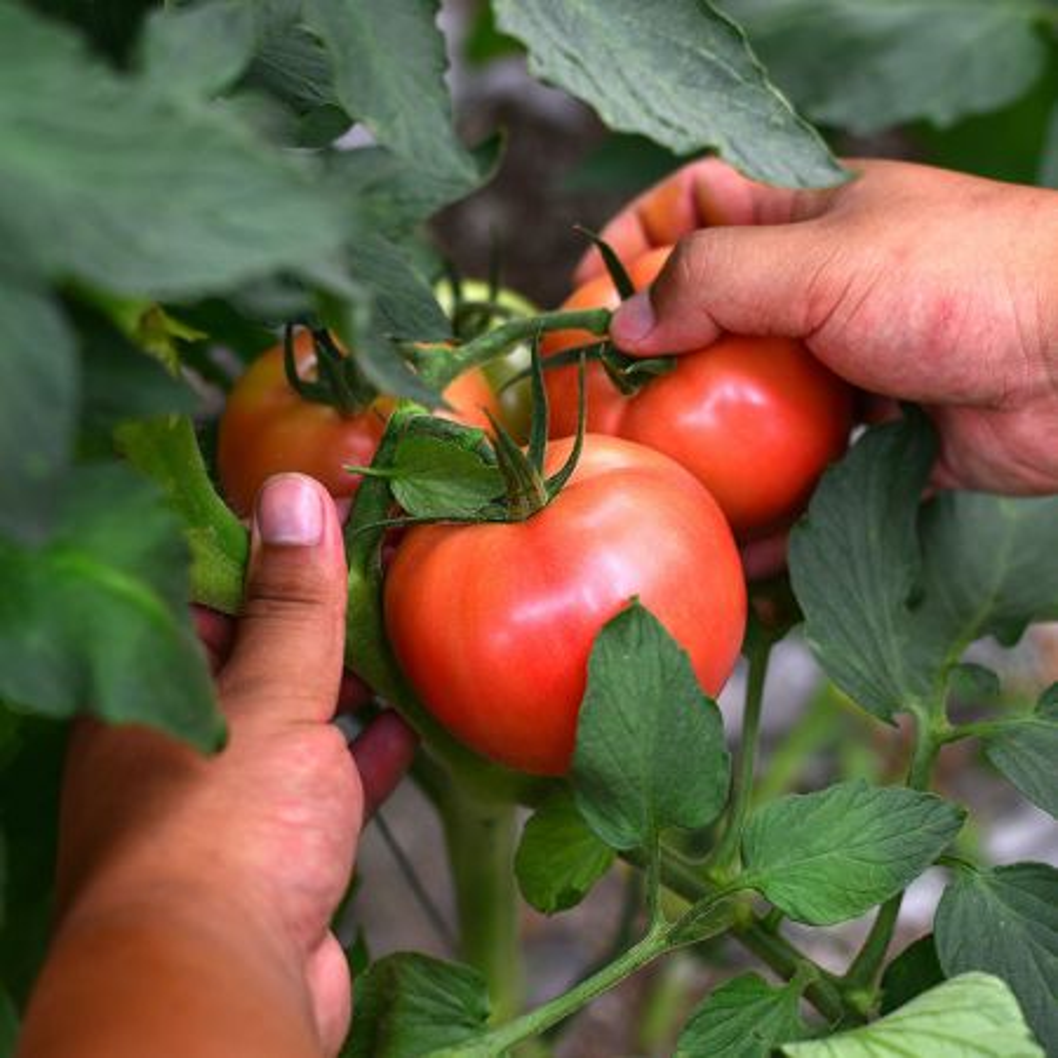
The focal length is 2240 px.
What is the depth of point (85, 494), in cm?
36.4
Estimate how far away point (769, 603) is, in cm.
54.8
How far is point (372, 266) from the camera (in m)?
0.416
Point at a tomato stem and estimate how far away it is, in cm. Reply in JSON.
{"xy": [892, 906], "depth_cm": 49.0}
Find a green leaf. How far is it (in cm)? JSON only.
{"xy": [868, 567], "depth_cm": 51.6}
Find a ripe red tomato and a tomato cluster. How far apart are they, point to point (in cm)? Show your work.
Ripe red tomato: at (560, 596), depth ≈ 44.8 cm
Tomato cluster: at (586, 534), depth ≈ 45.1 cm
Offset in the image plane ≈ 1.3 cm
Depth offset = 45.1 − 44.8 = 0.3 cm
Distance = √(offset in the image plane² + depth offset²) = √(1.3² + 0.3²) = 1.3 cm
